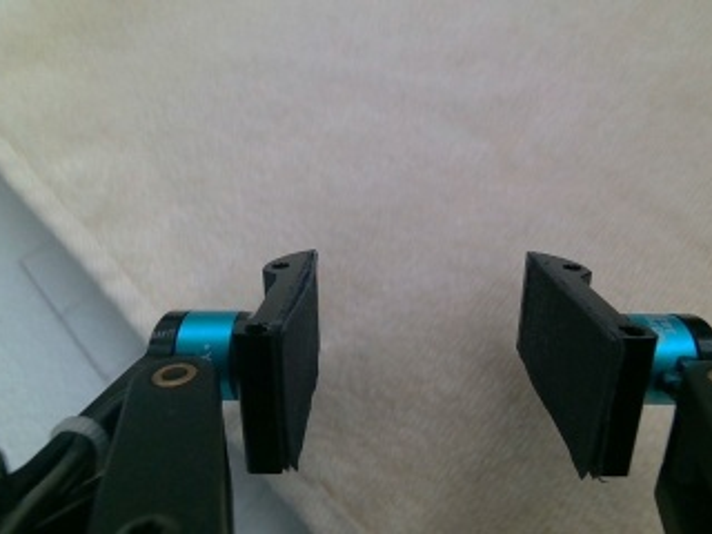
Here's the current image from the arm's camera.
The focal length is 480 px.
From where the picture was taken, the spot at pixel (x=161, y=192) is about six inches away.
Subtracting the depth of the spot at pixel (x=352, y=292) from that of the spot at pixel (x=99, y=114) gives one inch.
The camera sees the spot at pixel (x=130, y=139) at a depth of six inches.
